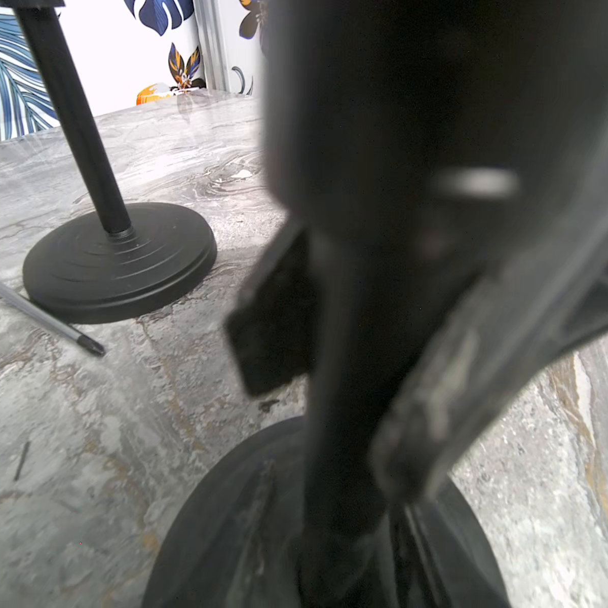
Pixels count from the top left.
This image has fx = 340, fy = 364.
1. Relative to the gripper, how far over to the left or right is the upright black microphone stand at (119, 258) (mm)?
That's 132 millimeters left.
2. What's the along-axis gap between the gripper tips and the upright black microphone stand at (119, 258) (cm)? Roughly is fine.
Looks like 13 centimeters.
